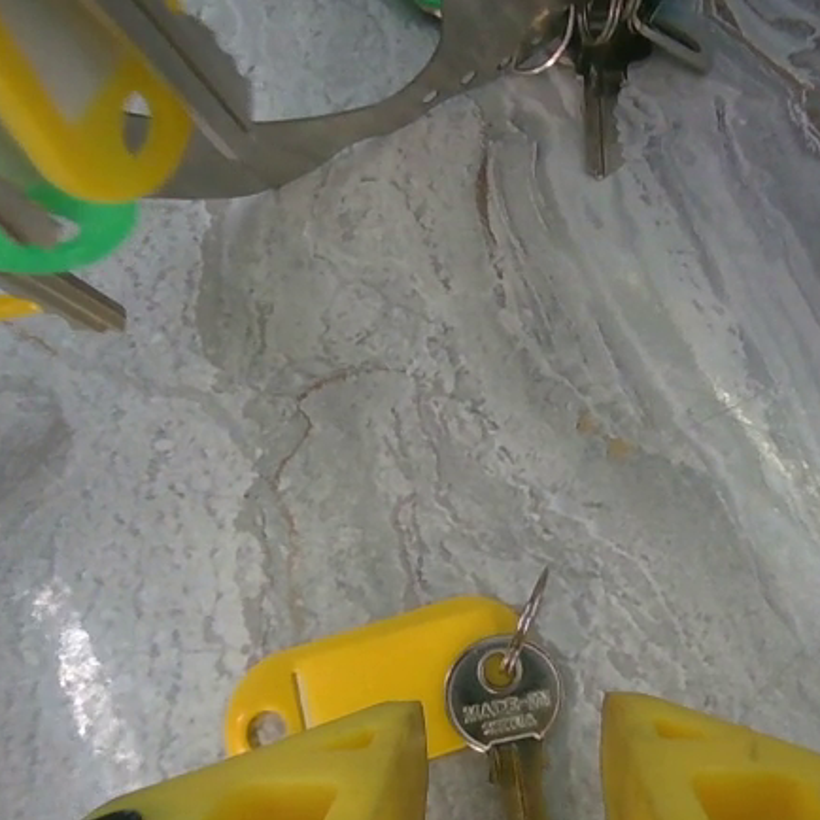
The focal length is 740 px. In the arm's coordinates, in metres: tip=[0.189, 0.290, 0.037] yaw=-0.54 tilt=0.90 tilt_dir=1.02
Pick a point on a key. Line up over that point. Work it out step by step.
Key: at (501, 713)
Spot straight below the gripper: (514, 746)
Gap right in the image ≈ -0.003 m
Gap up in the image ≈ 0.004 m
Image right, in the arm's axes = (cos(yaw), sin(yaw)) = (cos(-0.54), sin(-0.54)) = (0.858, -0.514)
Image up, in the arm's axes = (-sin(yaw), cos(yaw)) = (0.514, 0.858)
Move = gap right * image right + gap up * image up = -0.003 * (0.858, -0.514) + 0.004 * (0.514, 0.858) = (-0.001, 0.005) m
Target = tip + move = (0.189, 0.290) + (-0.001, 0.005) = (0.188, 0.295) m
Distance to move = sqrt((-0.001)^2 + 0.005^2) = 0.005 m
Already lined up (within 0.02 m)? 0.005 < 0.02, so yes
